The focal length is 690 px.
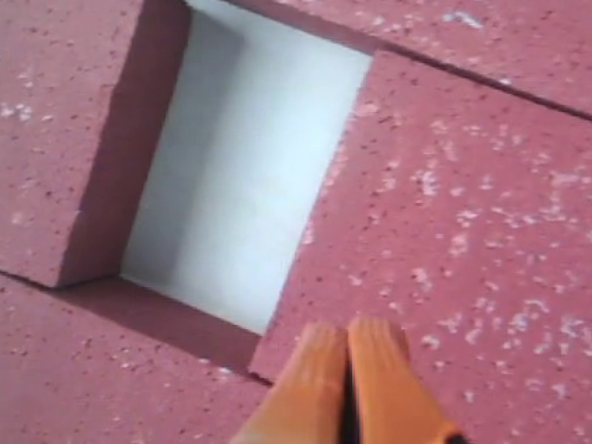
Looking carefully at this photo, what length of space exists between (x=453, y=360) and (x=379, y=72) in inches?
3.91

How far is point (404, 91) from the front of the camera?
228mm

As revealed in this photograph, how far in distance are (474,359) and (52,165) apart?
0.541 feet

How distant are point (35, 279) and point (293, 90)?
0.399 ft

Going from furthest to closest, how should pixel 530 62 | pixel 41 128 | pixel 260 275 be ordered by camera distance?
1. pixel 260 275
2. pixel 41 128
3. pixel 530 62

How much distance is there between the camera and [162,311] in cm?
28.3

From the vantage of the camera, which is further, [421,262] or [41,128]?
[41,128]

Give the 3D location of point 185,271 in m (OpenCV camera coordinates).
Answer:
(-0.046, 0.021, 0.301)

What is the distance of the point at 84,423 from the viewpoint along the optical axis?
260 mm

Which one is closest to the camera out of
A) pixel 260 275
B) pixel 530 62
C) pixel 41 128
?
pixel 530 62

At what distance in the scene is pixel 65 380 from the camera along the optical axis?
0.856ft

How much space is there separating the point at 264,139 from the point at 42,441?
140mm

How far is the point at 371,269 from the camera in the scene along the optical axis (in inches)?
9.14

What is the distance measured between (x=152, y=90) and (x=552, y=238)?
16.4 centimetres

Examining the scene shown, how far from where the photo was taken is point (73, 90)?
0.847ft

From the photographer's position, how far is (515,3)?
21.7 cm

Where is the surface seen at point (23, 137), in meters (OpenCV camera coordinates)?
(-0.099, -0.031, 0.264)

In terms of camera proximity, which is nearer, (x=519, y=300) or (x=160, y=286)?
(x=519, y=300)

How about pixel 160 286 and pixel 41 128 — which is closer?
pixel 41 128

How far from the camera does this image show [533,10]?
0.706 feet

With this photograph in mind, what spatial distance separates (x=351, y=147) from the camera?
0.232 m

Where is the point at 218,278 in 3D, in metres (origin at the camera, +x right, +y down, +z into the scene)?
(-0.033, 0.024, 0.297)

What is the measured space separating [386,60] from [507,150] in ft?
0.165
